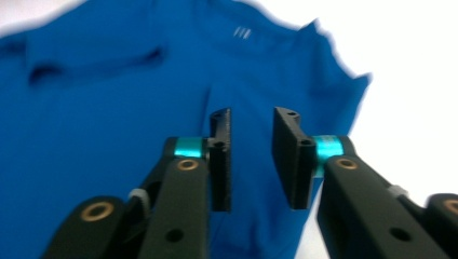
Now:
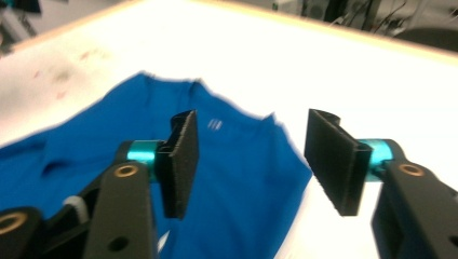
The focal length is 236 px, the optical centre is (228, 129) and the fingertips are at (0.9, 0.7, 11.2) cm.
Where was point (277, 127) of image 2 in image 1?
[320, 37]
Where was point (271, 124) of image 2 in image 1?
[313, 33]
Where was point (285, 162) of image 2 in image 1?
[332, 76]
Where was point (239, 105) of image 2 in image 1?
[270, 10]
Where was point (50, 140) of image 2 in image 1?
[31, 41]
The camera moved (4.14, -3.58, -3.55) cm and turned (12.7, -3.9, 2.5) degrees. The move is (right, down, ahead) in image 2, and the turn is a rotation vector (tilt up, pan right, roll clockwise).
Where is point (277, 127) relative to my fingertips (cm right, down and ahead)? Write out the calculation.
Same point in image 1: (320, 37)
Lens distortion: small
Without the rotation = (320, 37) rotated by (-12.7, 3.9, -2.5) degrees = (330, 88)
Disparity in x = 330 - 277 = 53 px
Pixels from centre = 330 - 228 = 102 px
Depth = (focal length · move right - pixels from centre · move ahead) / disparity = (236 · 4.14 - 102 · (-3.55)) / 53 = (977.04 - (-362.1)) / 53 = 1339.14 / 53 = 25.3 cm
Right of the camera = (x - centre x) · depth / focal length = (277 - 228) · 25.3 / 236 = 5.3 cm
Down from the camera = (y - centre y) · depth / focal length = (127 - 129) · 25.3 / 236 = -0.2 cm
From the fingertips = (right, down, depth) - fingertips = (5.3, -0.2, 25.3) - (0.9, 0.7, 11.2) = (4.4, -0.9, 14.1) cm
Between the fingers? no
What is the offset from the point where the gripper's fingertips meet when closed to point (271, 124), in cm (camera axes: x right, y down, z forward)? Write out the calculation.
Same point in image 1: (313, 33)
Lens distortion: small
Without the rotation = (313, 33) rotated by (-12.7, 3.9, -2.5) degrees = (323, 84)
Disparity in x = 323 - 271 = 52 px
Pixels from centre = 323 - 228 = 95 px
Depth = (focal length · move right - pixels from centre · move ahead) / disparity = (236 · 4.14 - 95 · (-3.55)) / 52 = (977.04 - (-337.25)) / 52 = 1314.29 / 52 = 25.3 cm
Right of the camera = (x - centre x) · depth / focal length = (271 - 228) · 25.3 / 236 = 4.6 cm
Down from the camera = (y - centre y) · depth / focal length = (124 - 129) · 25.3 / 236 = -0.5 cm
From the fingertips = (right, down, depth) - fingertips = (4.6, -0.5, 25.3) - (0.9, 0.7, 11.2) = (3.7, -1.2, 14.1) cm
Between the fingers? no
